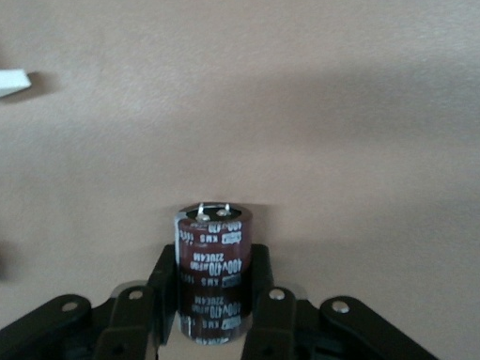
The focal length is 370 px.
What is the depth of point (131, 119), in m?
0.16
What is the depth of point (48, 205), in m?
0.17
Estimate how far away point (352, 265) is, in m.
0.15
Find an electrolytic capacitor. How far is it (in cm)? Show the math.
Pixel: (210, 236)
Edge pixels: (213, 203), (213, 343)
Span in pixels = 343 - 203 = 140 px
Actual span ≈ 5.0 cm
Depth = focal length · actual span / span in pixels = 370 · 5.0 / 140 = 13.2 cm
